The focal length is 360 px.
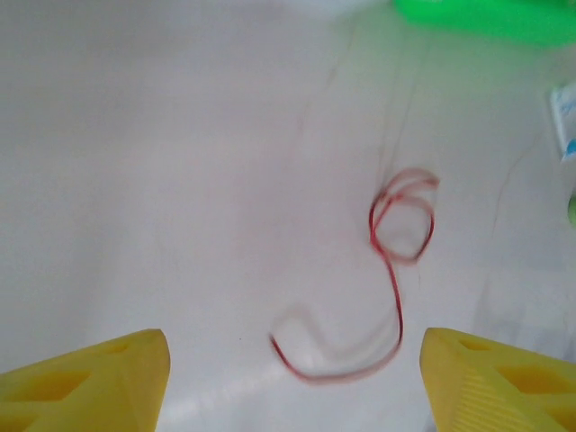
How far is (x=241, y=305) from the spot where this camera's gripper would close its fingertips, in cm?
18.2

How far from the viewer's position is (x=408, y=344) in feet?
1.117

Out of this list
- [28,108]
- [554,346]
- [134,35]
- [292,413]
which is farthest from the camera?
[554,346]

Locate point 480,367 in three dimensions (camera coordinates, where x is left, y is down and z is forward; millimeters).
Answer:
(-38, 30, 69)

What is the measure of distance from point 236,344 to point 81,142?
0.577 ft

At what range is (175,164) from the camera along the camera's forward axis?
0.252 meters

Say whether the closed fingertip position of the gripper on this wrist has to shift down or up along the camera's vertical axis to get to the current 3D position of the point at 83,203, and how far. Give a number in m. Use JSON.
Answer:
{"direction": "up", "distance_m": 0.042}

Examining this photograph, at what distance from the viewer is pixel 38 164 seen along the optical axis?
8.47 inches

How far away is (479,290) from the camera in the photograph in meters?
0.390

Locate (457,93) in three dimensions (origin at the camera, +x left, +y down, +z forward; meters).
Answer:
(-0.187, -0.135, 0.389)

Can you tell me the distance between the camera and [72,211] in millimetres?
222

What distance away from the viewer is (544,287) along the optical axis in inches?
17.63

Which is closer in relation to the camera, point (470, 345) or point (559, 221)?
point (470, 345)

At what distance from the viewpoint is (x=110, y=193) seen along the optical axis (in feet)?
0.762

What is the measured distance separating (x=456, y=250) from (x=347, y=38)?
0.796ft

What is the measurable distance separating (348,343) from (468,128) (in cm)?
27.2

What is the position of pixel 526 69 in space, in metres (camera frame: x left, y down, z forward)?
(-0.305, -0.187, 0.449)

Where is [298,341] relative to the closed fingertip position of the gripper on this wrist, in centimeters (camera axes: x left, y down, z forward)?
(-0.6, 6.8, 19.5)

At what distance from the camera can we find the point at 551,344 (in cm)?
44.9

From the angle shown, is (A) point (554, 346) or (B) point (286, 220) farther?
(A) point (554, 346)

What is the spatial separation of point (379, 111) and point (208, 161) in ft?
0.575

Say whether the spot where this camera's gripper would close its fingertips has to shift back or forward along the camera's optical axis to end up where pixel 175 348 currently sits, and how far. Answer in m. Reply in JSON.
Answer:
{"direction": "forward", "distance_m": 0.152}

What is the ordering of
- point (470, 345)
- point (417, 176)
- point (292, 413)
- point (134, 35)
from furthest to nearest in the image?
point (417, 176)
point (292, 413)
point (134, 35)
point (470, 345)

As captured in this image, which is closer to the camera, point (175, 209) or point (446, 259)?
point (175, 209)

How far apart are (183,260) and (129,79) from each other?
130 millimetres

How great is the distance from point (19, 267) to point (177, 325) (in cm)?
10.2

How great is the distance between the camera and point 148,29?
24.7 centimetres
